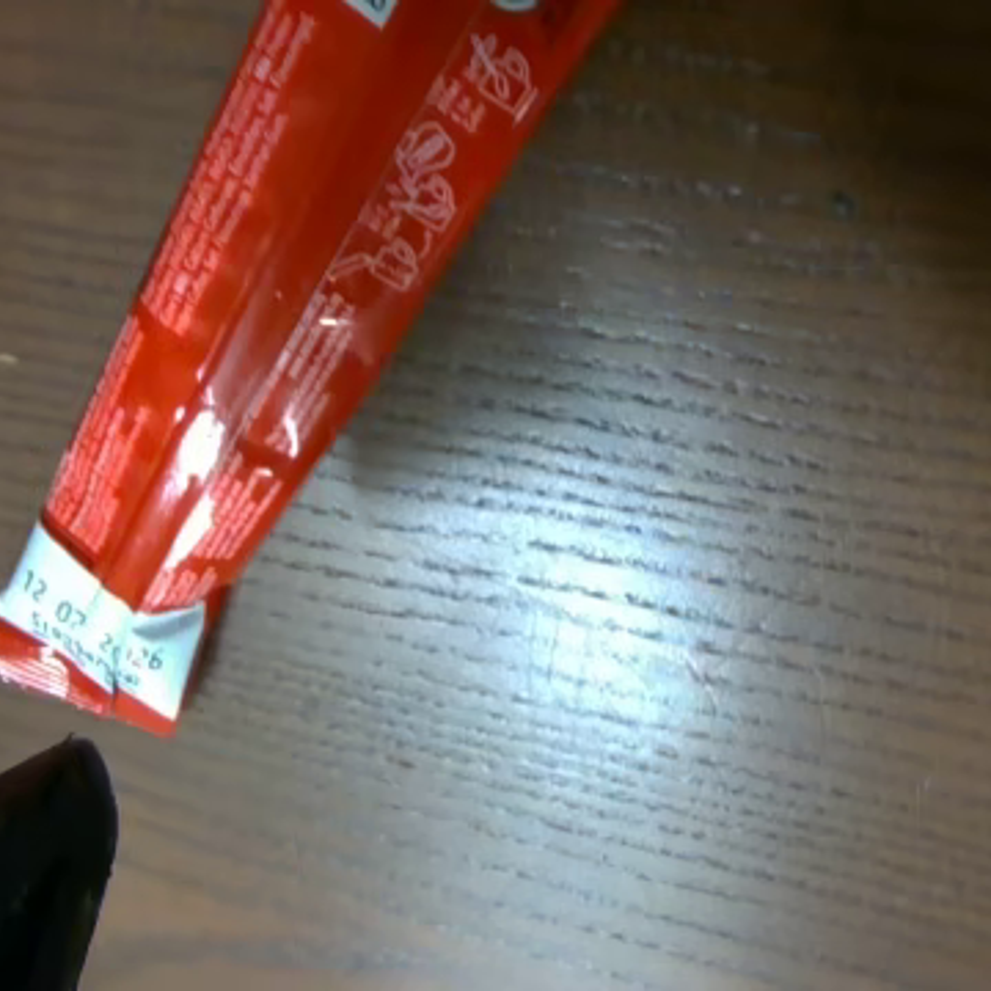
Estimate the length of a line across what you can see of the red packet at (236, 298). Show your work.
True size: about 2.9 cm
Edges: (156, 249), (372, 381)
Size in pixels = sqrt((372 - 156)^2 + (381 - 249)^2) = 253 px
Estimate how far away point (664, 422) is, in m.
0.112
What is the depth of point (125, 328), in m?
0.110
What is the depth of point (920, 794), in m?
0.129
